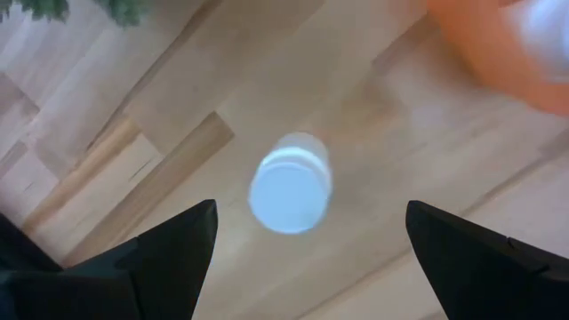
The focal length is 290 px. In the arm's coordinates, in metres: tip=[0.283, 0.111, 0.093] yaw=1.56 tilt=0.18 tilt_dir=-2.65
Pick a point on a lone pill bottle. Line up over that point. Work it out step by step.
Lone pill bottle: pixel (291, 181)
Going straight down, the gripper lands at: (313, 196)
Error right in the image ≈ -0.010 m
Error up in the image ≈ 0.007 m
Image right, in the arm's axes = (cos(yaw), sin(yaw)) = (cos(1.56), sin(1.56)) = (0.011, 1.000)
Image up, in the arm's axes = (-sin(yaw), cos(yaw)) = (-1.000, 0.011)
Move = error right · image right + error up · image up = -0.010 · (0.011, 1.000) + 0.007 · (-1.000, 0.011) = (-0.007, -0.010) m
Goal = tip + move = (0.283, 0.111) + (-0.007, -0.010) = (0.276, 0.101) m
Distance to move = √((-0.007)² + (-0.010)²) = 0.012 m
Lined up already (within 0.02 m)? 0.012 < 0.02, so yes
